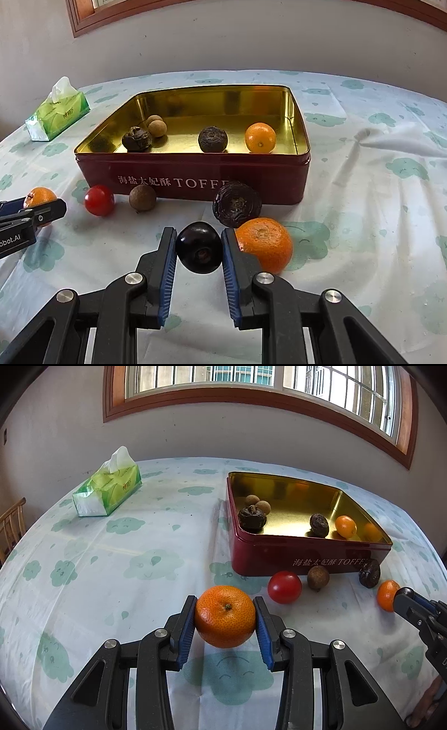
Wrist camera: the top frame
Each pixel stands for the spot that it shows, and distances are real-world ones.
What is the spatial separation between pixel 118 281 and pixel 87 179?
7.53 inches

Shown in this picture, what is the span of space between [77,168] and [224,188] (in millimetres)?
224

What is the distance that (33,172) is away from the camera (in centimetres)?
28.0

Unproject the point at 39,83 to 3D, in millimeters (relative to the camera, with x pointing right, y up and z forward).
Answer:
(-1042, 569, 911)

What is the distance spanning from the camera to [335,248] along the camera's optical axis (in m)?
0.159

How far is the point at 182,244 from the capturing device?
4.35 inches

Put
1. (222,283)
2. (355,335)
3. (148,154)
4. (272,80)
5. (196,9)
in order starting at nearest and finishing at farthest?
(355,335)
(222,283)
(148,154)
(272,80)
(196,9)

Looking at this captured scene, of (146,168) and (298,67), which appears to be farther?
(298,67)

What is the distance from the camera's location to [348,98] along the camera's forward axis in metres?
0.380

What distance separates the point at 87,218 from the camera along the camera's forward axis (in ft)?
0.657

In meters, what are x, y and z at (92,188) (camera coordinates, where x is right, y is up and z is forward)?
(-0.126, -0.007, 0.196)

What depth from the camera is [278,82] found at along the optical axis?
1.509 feet

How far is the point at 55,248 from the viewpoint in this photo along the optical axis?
171mm

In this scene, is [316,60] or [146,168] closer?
[146,168]

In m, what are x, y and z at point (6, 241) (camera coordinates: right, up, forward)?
(-0.138, -0.041, 0.095)

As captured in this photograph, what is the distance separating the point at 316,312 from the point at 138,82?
66.0 centimetres

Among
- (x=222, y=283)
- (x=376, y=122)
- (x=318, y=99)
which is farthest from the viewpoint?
(x=318, y=99)

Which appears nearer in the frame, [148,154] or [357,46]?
[148,154]

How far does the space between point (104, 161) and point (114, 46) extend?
2.504 feet

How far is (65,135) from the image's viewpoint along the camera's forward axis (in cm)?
37.0

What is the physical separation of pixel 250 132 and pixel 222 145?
3.5 cm

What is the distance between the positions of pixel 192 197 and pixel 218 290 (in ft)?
0.305

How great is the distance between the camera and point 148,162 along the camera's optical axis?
0.625 ft
